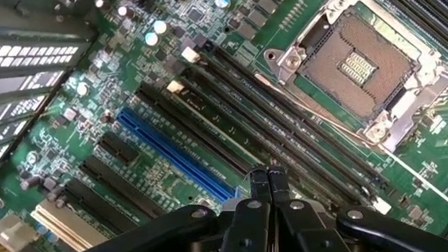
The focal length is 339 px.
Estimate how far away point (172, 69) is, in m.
0.198
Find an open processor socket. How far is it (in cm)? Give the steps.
Position in the image: (359, 66)
Edge pixels: (307, 26), (415, 113)
Size in the image = sqrt((415 - 307)**2 + (113 - 26)**2) = 139 px
Physical size ~ 8.4 cm
Distance from the camera = focal length * physical size / size in the image = 339 * 8.4 / 139 = 20.5 cm
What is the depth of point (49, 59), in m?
0.181
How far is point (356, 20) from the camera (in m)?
0.208
